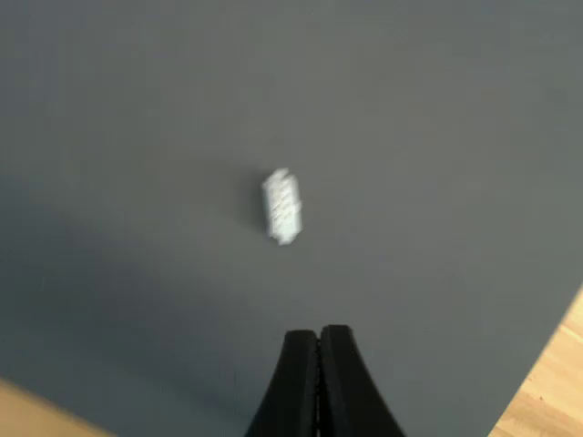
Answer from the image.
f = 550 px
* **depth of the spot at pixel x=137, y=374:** 25.2 cm
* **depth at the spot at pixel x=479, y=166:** 25.9 cm
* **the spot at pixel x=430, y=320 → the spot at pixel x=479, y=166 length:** 7.6 cm
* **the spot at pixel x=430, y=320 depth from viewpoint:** 26.6 cm
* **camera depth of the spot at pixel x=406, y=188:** 25.6 cm
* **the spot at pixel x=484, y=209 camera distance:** 26.2 cm
